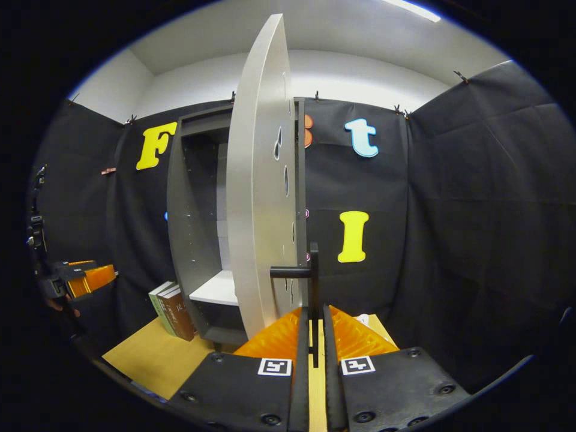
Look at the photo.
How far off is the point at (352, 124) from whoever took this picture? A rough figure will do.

912 mm

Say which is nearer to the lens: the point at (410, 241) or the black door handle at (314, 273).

The black door handle at (314, 273)

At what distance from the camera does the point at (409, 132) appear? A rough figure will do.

906 mm

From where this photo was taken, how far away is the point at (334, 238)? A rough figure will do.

982 mm

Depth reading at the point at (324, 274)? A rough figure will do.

1001 mm

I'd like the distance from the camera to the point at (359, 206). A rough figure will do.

970 mm

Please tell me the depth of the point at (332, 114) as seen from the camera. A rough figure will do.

910 mm

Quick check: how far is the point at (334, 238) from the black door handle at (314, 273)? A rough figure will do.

900 mm

